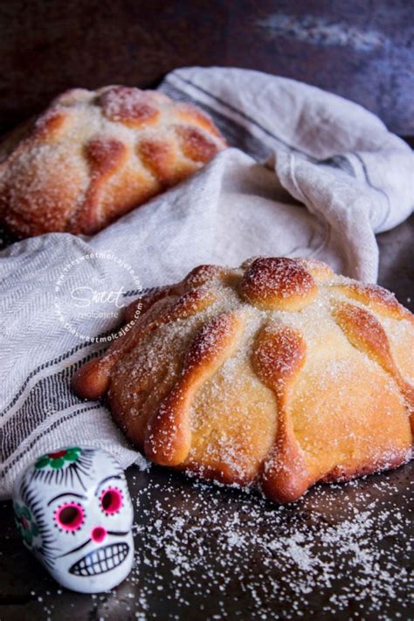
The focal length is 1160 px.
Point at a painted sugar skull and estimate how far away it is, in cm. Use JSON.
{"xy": [77, 518], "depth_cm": 40.9}
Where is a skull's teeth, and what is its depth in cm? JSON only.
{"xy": [100, 560], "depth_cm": 41.5}
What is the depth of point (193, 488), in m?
0.476
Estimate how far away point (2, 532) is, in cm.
44.9
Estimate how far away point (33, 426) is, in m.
0.502
